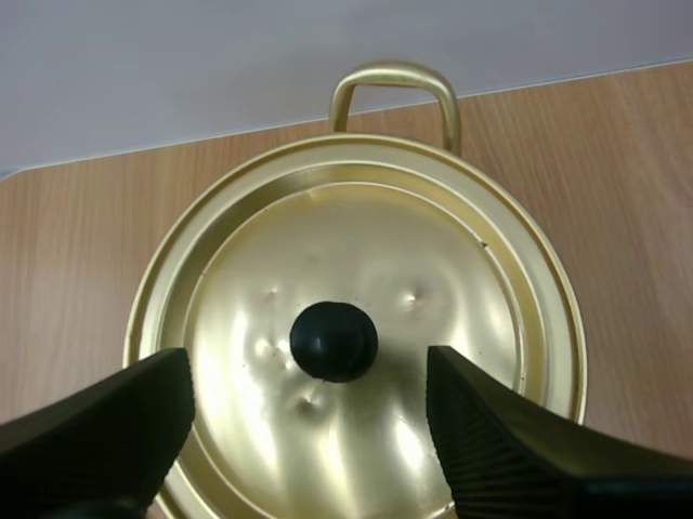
Does the black knob fit in 61 mm of space side to side?
(A) Yes
(B) No
(A)
Estimate how far from the lens the black knob is.
(A) 279 mm
(B) 131 mm
(B)
